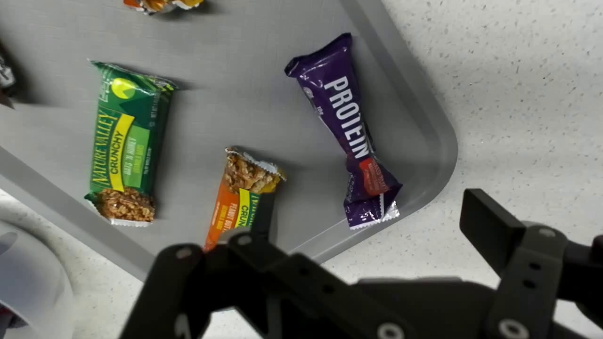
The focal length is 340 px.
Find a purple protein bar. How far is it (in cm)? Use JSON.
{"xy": [321, 68], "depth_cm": 22.7}
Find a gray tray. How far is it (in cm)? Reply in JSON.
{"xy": [220, 47], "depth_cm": 23.5}
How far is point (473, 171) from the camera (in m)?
0.301
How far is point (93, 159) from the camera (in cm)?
25.0
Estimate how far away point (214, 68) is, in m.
0.242
